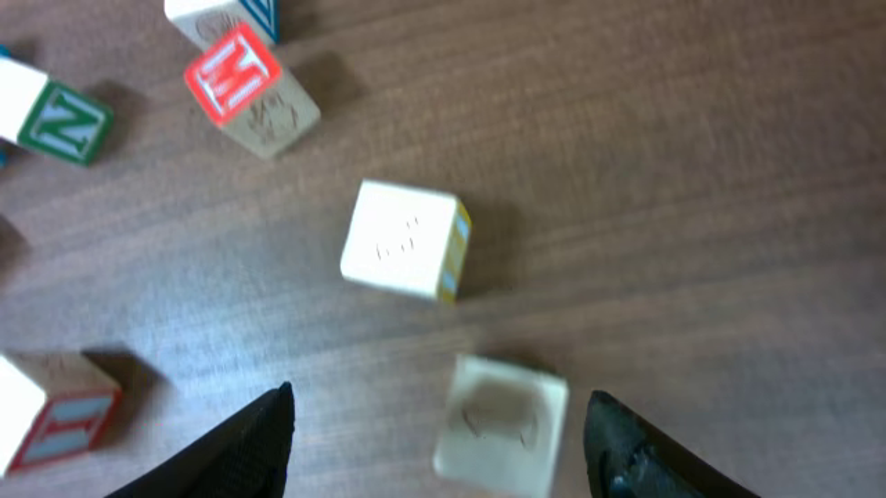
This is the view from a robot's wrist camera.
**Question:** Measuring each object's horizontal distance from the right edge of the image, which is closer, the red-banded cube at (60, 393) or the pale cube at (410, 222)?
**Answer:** The pale cube

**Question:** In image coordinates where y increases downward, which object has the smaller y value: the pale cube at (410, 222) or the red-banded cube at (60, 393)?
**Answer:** The pale cube

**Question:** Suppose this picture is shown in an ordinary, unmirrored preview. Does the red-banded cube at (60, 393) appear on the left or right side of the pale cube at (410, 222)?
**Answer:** Left

